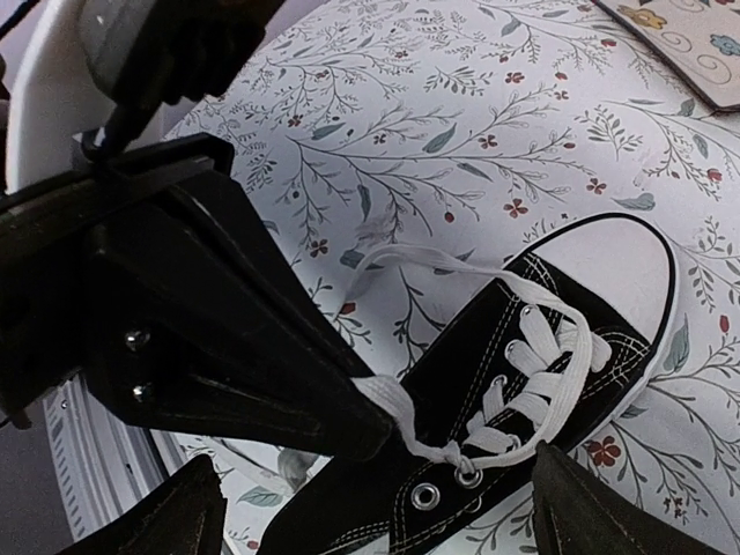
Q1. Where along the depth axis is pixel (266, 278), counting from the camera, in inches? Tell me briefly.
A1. The depth is 3.4 in.

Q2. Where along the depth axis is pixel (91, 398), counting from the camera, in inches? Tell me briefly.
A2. The depth is 11.6 in.

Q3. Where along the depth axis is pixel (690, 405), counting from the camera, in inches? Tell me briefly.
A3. The depth is 5.5 in.

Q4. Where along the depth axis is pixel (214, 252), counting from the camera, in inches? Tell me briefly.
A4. The depth is 3.4 in.

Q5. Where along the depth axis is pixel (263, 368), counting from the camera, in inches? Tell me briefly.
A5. The depth is 3.2 in.

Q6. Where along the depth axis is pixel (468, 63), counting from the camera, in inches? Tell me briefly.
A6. The depth is 12.3 in.

